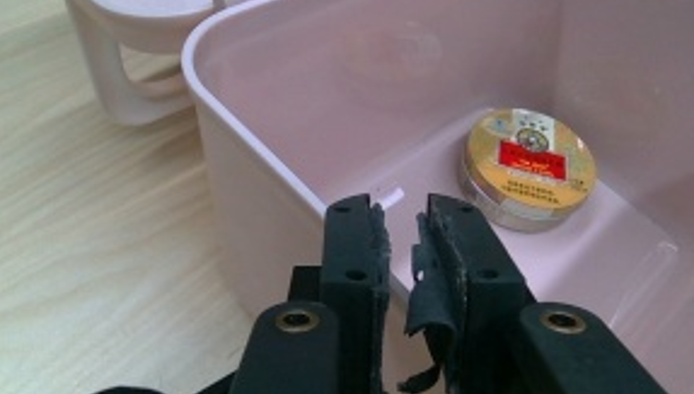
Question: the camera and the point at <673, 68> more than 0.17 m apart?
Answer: yes

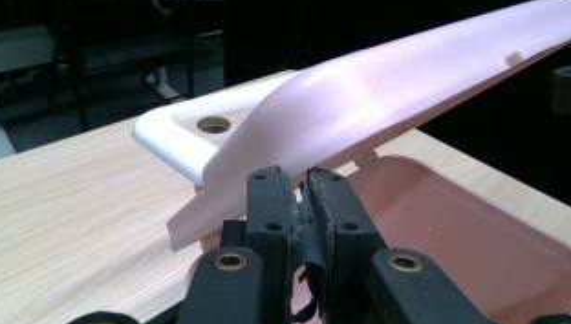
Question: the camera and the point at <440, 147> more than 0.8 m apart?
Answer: no

